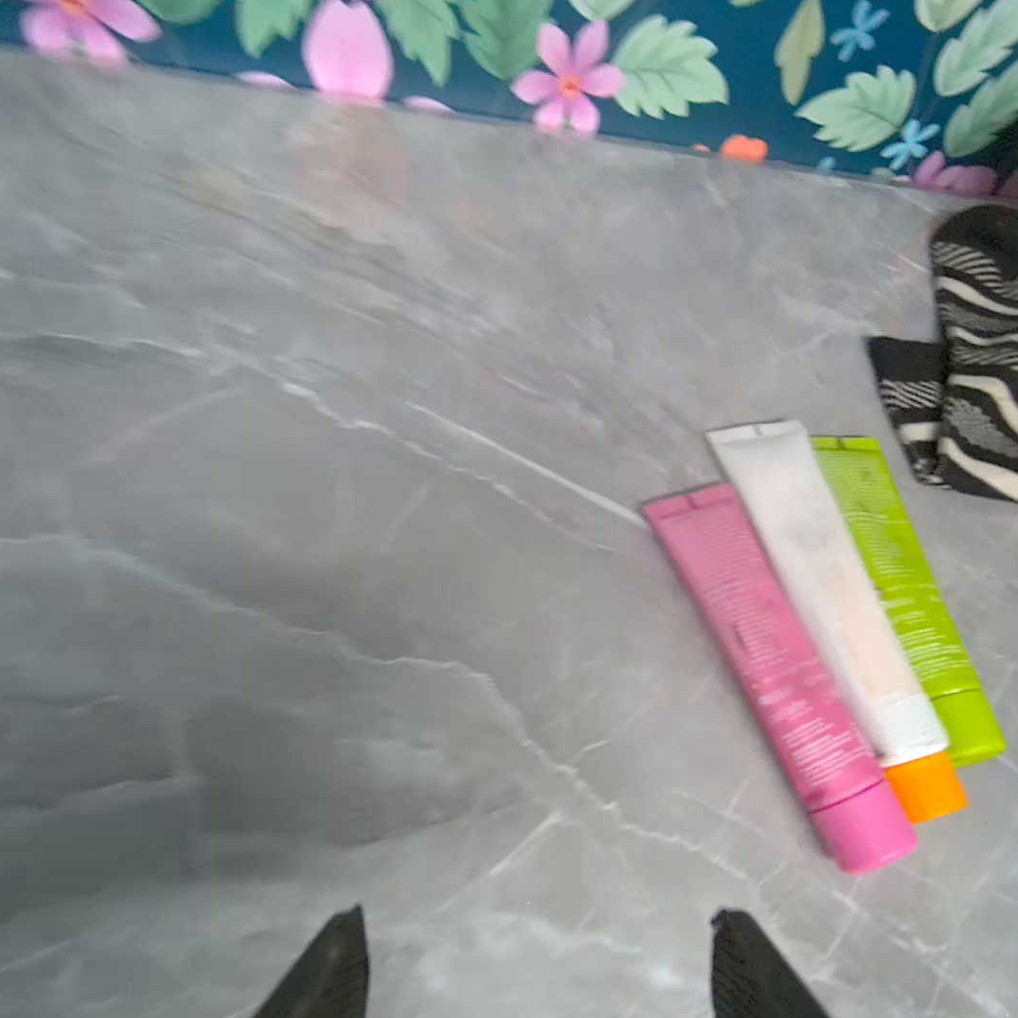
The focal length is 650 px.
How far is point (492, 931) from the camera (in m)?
0.201
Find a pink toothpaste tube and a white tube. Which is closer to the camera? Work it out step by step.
Pink toothpaste tube: pixel (705, 529), depth ≈ 27.0 cm
White tube: pixel (763, 452), depth ≈ 29.7 cm
Depths: 27.0 < 29.7
Closer to the camera: pink toothpaste tube
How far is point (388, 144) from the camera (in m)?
0.326
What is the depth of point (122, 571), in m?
0.212
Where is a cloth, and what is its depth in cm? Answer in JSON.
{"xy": [994, 396], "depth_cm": 34.0}
